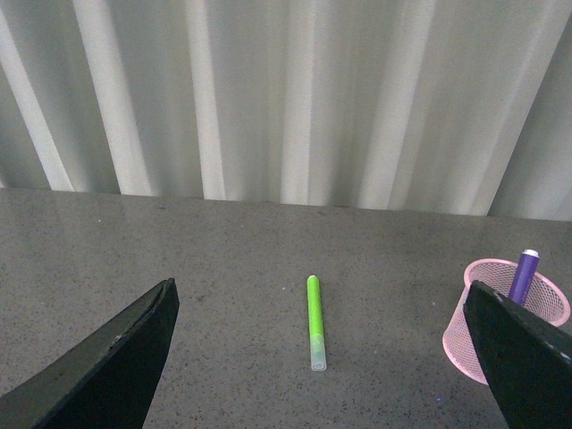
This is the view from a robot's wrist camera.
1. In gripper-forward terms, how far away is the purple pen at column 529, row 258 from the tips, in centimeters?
20.6 cm
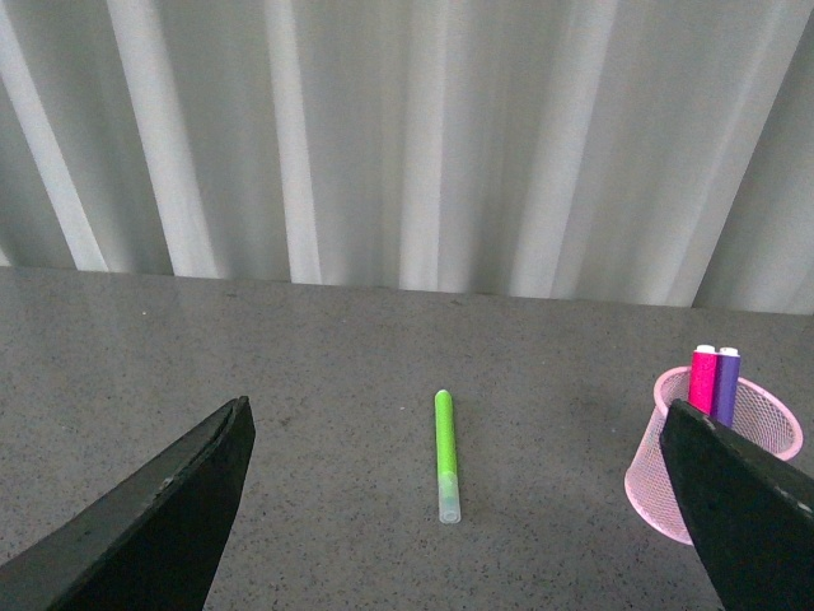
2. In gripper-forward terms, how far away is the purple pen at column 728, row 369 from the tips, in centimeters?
16.4 cm
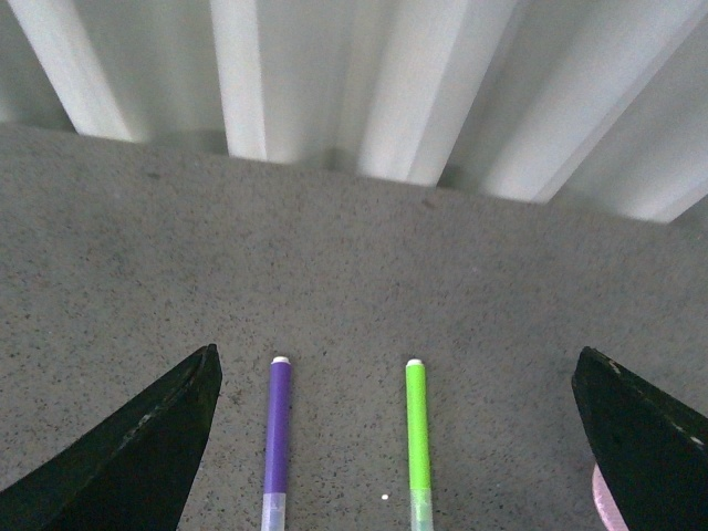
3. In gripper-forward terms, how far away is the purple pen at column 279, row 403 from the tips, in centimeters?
16.0 cm
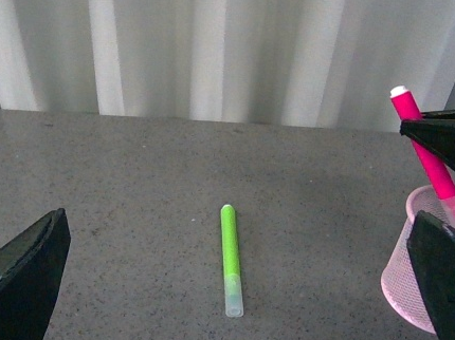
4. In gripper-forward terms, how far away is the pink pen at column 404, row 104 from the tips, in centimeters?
19.9 cm
